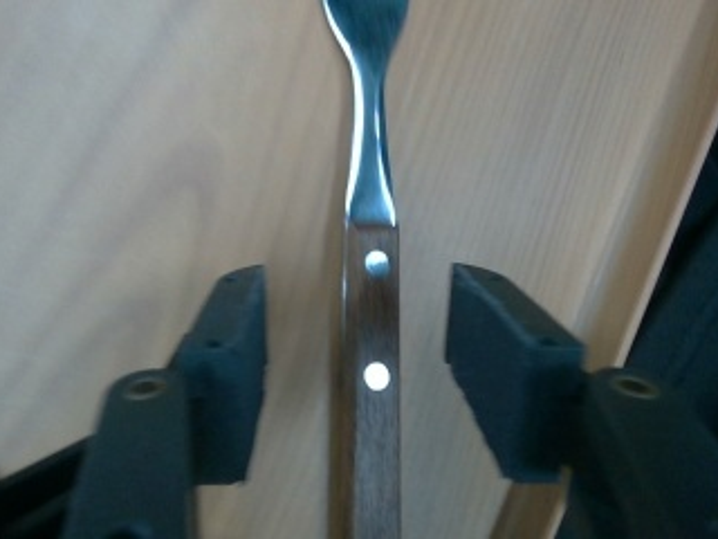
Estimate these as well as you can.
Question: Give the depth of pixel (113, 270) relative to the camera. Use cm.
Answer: 11.2

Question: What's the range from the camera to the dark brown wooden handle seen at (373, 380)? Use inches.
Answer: 3.8

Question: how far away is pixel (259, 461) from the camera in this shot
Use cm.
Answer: 12.3

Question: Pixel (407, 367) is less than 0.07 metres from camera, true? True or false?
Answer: False.

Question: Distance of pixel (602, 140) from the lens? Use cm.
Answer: 14.6

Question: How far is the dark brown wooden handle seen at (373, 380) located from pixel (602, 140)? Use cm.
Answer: 10.2

